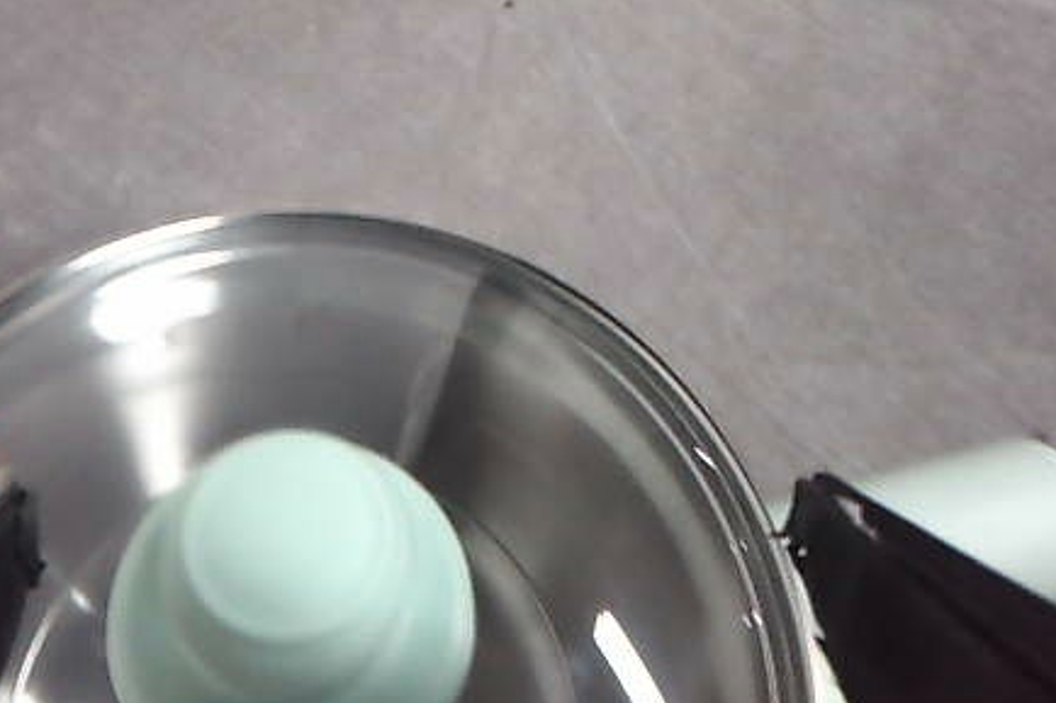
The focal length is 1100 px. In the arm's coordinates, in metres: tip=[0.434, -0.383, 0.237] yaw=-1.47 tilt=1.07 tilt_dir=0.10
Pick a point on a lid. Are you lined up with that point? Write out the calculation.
Lid: at (687, 648)
Spot straight below the gripper: (424, 599)
Gap right in the picture ~ 0.043 m
Gap up in the picture ~ 0.011 m (as if seen from straight overhead; perspective puts the point's pixel below the landing spot)
Picture right, in the arm's axes = (cos(yaw), sin(yaw)) = (cos(-1.47), sin(-1.47)) = (0.101, -0.995)
Picture up, in the arm's axes = (-sin(yaw), cos(yaw)) = (0.995, 0.101)
Move = gap right * picture right + gap up * picture up = 0.043 * (0.101, -0.995) + 0.011 * (0.995, 0.101) = (0.015, -0.042) m
Goal = tip + move = (0.434, -0.383) + (0.015, -0.042) = (0.449, -0.425) m
Length of the move = sqrt(0.015**2 + (-0.042)**2) = 0.045 m
Lined up (within 0.02 m)? 0.045 >= 0.02, so no
